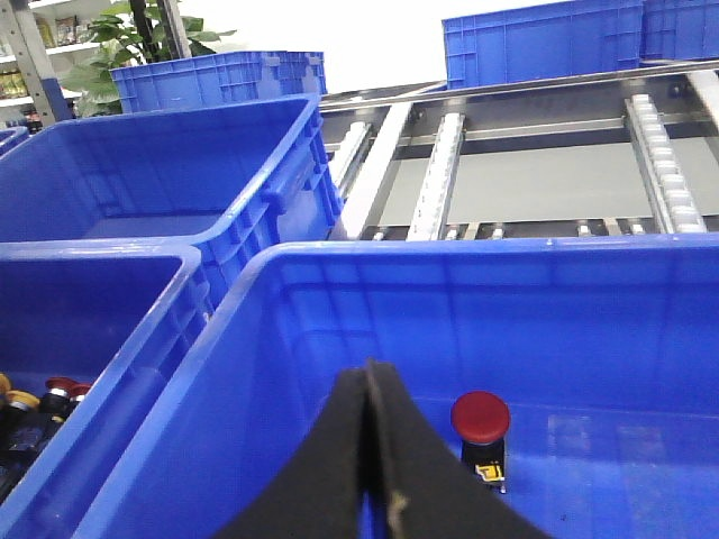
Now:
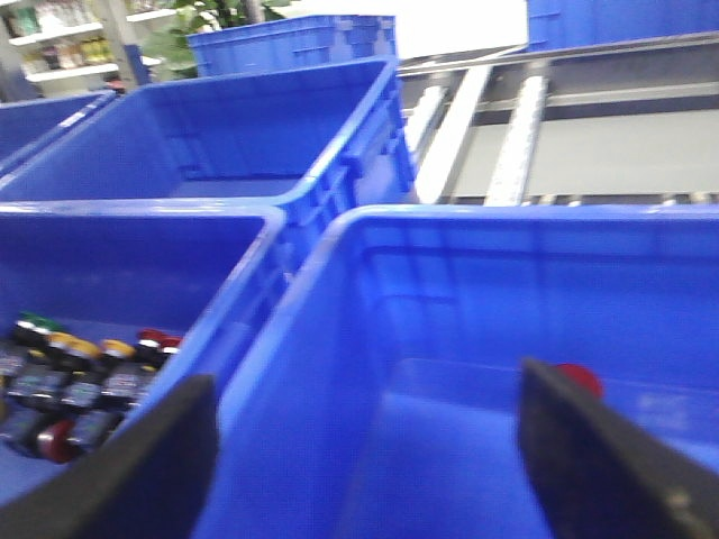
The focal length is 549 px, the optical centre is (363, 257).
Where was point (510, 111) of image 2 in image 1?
[431, 146]
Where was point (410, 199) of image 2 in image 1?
[336, 232]
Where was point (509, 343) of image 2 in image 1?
[428, 373]
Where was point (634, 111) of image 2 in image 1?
[544, 145]
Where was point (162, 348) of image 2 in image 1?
[72, 397]
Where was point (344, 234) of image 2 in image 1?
[260, 272]
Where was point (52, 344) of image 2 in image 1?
out of view
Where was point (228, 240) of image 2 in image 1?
[144, 281]
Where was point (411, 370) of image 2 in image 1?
hidden
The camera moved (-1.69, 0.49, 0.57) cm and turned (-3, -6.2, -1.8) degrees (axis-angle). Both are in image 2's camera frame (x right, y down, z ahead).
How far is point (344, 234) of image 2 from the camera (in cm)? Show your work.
Same point in image 1: (260, 272)
Lens distortion: small
Corrected for the turn = (260, 272) rotated by (3, 6.2, 1.8) degrees = (321, 241)
Parallax in x = 321 - 344 = -23 px
Pixels from centre = 321 - 363 = -42 px
Depth = (focal length * move right - pixels from centre * move ahead) / parallax = (549 * (-1.69) - (-42) * 0.57) / (-23) = (-927.81 - (-23.94)) / (-23) = -903.87 / (-23) = 39.3 cm
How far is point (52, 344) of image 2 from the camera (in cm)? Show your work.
Same point in image 1: out of view, so can't triangulate
Depth by eye: about 56.9 cm
